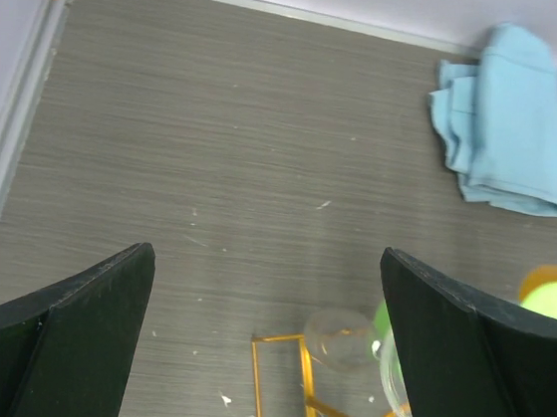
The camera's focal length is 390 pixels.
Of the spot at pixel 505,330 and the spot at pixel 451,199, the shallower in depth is the spot at pixel 505,330.
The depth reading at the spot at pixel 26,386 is seven centimetres.
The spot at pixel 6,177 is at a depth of fifty-one centimetres.
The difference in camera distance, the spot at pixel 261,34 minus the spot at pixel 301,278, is ten centimetres.
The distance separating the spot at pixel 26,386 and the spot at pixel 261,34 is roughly sixty-six centimetres.
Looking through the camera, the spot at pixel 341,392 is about fifty-one centimetres away.
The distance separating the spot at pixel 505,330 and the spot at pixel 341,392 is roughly forty-nine centimetres.
